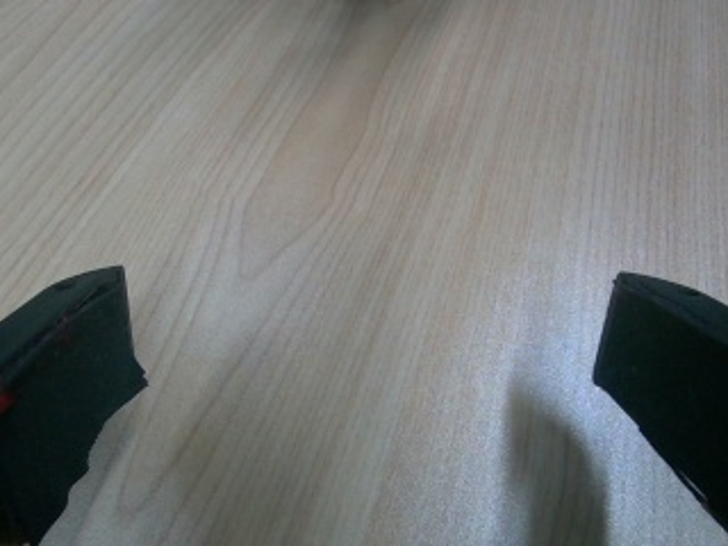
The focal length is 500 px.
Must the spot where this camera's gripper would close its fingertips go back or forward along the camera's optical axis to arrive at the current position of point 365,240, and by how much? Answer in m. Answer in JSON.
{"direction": "forward", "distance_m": 0.019}

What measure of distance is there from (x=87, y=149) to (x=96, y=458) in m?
0.10

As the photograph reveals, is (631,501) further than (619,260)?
No

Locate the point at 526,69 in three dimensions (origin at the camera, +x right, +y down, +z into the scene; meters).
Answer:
(0.054, -0.069, 0.171)

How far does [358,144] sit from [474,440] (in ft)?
0.30

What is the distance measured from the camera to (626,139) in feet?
0.51

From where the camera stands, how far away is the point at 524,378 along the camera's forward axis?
0.374 ft

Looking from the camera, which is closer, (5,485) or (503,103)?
(5,485)

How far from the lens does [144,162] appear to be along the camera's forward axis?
0.15 meters

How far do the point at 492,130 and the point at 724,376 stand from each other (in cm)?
10.2

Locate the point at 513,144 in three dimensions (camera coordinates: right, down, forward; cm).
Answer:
(4.4, -3.9, 15.3)

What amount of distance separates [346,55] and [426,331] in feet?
0.36

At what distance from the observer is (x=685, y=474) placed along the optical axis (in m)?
0.08

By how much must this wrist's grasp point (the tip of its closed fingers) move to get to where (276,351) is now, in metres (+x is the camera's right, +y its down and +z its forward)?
(-0.020, 0.011, 0.002)

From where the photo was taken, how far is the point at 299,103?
0.16m

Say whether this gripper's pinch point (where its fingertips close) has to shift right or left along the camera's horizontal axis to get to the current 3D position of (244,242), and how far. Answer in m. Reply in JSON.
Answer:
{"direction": "left", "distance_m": 0.032}

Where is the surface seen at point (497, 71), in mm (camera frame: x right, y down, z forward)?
(44, -68, 171)

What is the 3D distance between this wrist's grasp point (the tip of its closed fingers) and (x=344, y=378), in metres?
0.02

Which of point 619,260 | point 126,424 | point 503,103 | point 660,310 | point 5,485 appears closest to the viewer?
point 5,485

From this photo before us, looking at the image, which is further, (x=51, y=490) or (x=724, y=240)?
(x=724, y=240)

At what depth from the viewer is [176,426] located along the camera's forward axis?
10.6 cm

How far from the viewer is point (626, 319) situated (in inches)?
3.51

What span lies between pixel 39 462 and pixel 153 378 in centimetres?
5.8

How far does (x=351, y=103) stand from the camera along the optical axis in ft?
0.53

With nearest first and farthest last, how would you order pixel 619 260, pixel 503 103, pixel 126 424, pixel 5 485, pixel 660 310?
pixel 5 485 → pixel 660 310 → pixel 126 424 → pixel 619 260 → pixel 503 103

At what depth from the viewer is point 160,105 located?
161 mm
